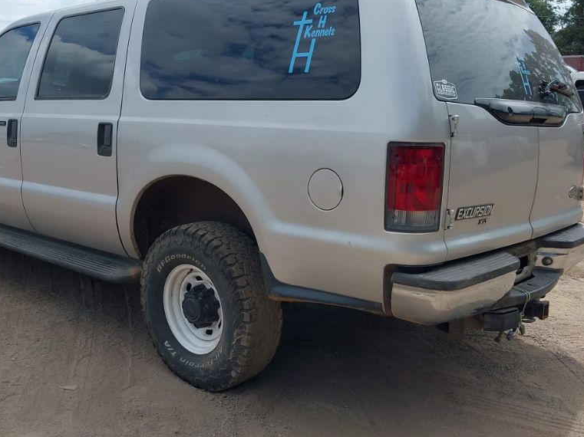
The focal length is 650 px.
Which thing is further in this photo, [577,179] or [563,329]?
[563,329]

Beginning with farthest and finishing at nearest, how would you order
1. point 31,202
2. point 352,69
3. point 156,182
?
point 31,202, point 156,182, point 352,69

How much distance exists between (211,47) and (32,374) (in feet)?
6.92

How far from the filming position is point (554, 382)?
3.75m

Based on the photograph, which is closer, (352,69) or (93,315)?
(352,69)

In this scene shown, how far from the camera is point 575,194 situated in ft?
12.5

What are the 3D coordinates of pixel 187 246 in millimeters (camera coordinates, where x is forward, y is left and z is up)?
(3394, 548, -146)

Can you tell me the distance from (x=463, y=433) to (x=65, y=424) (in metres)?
1.95

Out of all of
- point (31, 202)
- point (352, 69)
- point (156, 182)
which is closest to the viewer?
point (352, 69)

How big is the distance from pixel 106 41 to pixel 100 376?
205 cm

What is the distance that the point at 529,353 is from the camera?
13.5 feet

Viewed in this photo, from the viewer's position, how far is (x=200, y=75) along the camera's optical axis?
346 cm

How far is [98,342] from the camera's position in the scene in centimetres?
414

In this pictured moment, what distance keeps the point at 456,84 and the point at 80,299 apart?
326cm

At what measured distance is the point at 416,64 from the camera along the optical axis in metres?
2.75

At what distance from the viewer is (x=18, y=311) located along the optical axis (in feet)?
15.1

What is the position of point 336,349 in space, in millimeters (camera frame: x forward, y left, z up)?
(4068, -274, -814)

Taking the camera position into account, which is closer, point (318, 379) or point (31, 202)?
point (318, 379)

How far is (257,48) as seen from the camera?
127 inches

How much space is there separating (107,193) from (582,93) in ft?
10.1

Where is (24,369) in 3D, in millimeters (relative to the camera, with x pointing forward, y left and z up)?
(3741, 1550, -879)

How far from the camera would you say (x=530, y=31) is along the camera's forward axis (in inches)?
149

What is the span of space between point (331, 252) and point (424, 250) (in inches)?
16.0
